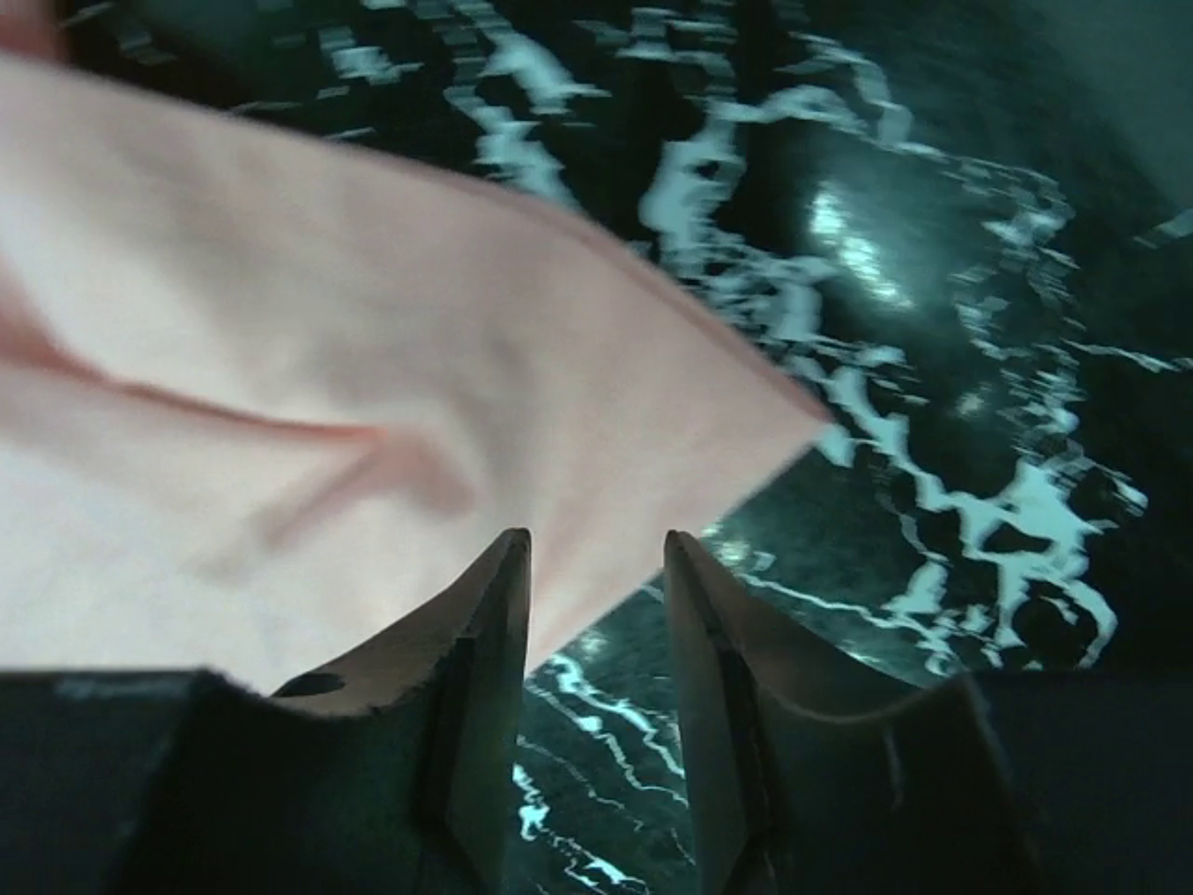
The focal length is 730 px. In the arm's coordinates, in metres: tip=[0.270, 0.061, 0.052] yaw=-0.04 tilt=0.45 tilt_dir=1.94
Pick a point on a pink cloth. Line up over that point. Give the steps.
Pink cloth: at (304, 364)
Where the gripper would land: (628, 456)
Gap right in the image ≈ -0.080 m
Gap up in the image ≈ 0.024 m
Image right, in the arm's axes = (cos(yaw), sin(yaw)) = (cos(-0.04), sin(-0.04)) = (0.999, -0.040)
Image up, in the arm's axes = (-sin(yaw), cos(yaw)) = (0.040, 0.999)
Move = gap right * image right + gap up * image up = -0.080 * (0.999, -0.040) + 0.024 * (0.040, 0.999) = (-0.079, 0.027) m
New position = tip + move = (0.270, 0.061) + (-0.079, 0.027) = (0.191, 0.088) m
Length of the move = sqrt((-0.079)^2 + 0.027^2) = 0.083 m
Lined up before the move (within 0.02 m)? 0.083 >= 0.02, so no
